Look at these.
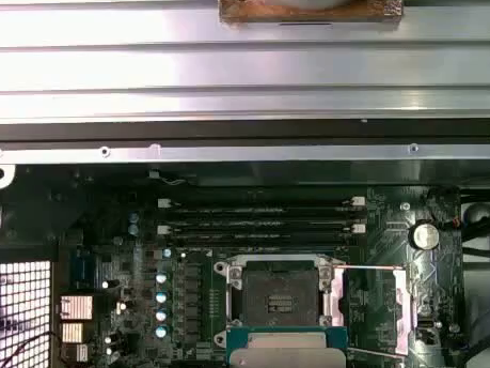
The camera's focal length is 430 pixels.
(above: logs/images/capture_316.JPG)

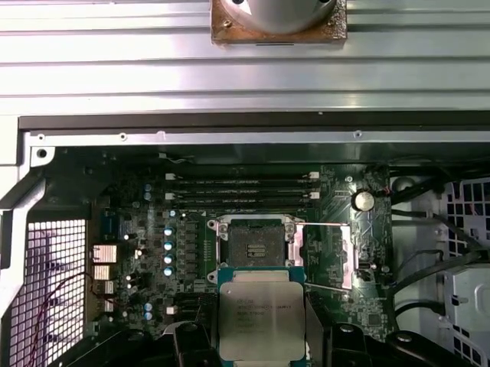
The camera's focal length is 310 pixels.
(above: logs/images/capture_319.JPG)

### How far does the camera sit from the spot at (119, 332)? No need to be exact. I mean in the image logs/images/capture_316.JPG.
13 in

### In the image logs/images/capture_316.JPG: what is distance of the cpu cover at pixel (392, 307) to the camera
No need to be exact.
13 in

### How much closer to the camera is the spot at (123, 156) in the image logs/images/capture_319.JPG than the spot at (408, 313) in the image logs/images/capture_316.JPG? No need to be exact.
2 in

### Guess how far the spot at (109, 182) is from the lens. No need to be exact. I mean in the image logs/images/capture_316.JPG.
12 in

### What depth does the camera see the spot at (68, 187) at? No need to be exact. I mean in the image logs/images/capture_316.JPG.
11 in

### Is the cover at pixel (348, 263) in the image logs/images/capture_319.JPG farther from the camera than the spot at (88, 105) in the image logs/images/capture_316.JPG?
no

